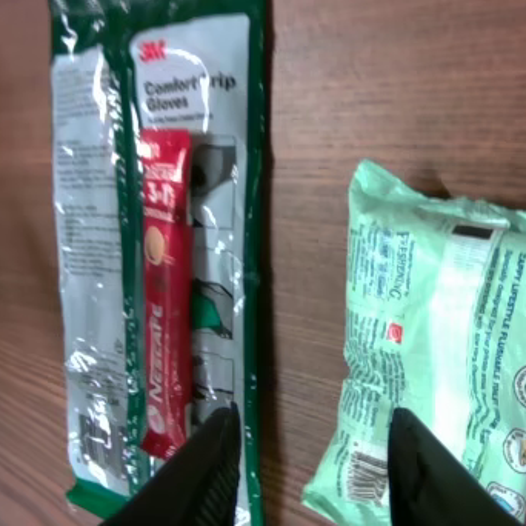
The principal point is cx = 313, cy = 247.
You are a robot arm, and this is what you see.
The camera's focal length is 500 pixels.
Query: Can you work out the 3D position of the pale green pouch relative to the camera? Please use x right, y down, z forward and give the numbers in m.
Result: (0.044, 0.007, 0.134)
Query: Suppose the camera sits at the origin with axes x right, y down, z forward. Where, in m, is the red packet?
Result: (-0.062, -0.044, 0.211)
